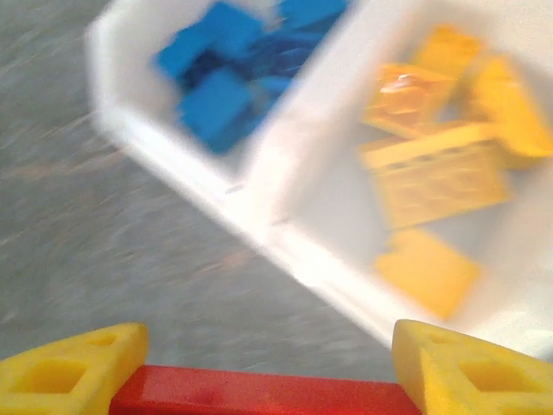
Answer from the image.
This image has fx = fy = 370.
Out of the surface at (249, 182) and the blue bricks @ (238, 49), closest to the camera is the surface at (249, 182).
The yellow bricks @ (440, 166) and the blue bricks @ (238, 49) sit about 5.4 in from each other.
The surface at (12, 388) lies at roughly 2.6 in from the camera.
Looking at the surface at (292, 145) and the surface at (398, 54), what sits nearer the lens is the surface at (292, 145).
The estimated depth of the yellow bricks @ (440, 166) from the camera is 8.1 in.
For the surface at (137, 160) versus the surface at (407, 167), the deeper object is the surface at (137, 160).
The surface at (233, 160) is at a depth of 9.5 in.
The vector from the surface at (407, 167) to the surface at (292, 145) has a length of 3.2 in.
